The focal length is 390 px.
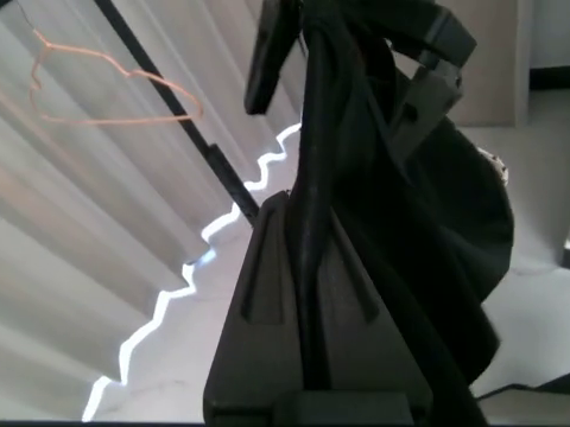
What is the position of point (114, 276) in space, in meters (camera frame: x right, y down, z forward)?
(-0.599, 0.225, 1.311)

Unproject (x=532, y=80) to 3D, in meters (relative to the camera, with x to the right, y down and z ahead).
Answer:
(0.915, -0.496, 1.482)

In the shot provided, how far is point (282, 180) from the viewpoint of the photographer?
1757 millimetres

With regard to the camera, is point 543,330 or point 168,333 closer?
point 543,330

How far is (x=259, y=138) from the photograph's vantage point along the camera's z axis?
1769mm

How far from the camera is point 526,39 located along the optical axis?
47.75 inches

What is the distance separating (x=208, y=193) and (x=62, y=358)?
80.7cm

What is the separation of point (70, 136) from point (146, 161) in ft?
0.975

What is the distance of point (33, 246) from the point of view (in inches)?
41.01

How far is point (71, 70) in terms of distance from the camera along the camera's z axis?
102.0 cm

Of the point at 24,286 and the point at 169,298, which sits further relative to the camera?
the point at 169,298

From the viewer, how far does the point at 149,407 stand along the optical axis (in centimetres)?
121.3

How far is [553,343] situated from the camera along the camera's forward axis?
950 mm

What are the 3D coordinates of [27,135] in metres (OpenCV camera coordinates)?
(-0.678, -0.205, 0.966)

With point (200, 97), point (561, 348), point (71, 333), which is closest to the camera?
point (561, 348)

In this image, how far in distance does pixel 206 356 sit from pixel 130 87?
916mm

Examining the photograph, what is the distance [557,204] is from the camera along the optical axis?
3.853 feet

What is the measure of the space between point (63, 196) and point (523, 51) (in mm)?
1470

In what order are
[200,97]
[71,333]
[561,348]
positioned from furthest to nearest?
1. [200,97]
2. [71,333]
3. [561,348]

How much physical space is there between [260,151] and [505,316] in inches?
46.20

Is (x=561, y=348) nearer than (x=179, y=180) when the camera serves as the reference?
Yes

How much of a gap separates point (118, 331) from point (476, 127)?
60.27 inches

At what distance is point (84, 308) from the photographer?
48.32 inches
